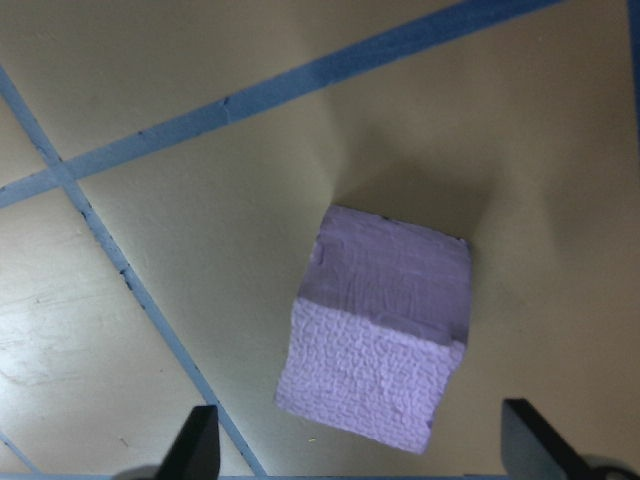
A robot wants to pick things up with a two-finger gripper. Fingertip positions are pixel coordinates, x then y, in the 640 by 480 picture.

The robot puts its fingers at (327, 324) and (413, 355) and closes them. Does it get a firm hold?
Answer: No

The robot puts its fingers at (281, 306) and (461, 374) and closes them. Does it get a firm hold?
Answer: Yes

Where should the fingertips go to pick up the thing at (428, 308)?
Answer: [[279, 293], [473, 351]]

